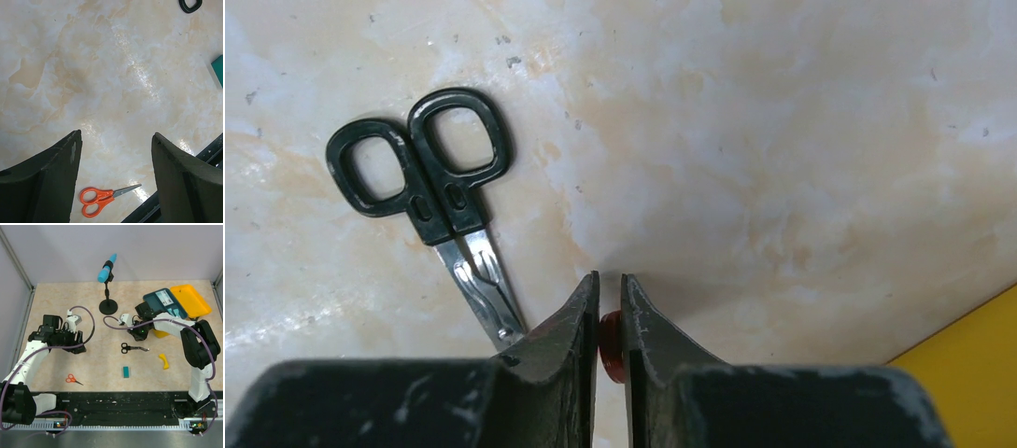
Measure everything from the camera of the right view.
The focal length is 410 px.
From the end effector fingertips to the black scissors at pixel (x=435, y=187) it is 7.0 cm.
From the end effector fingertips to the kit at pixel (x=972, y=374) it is 13.3 cm.
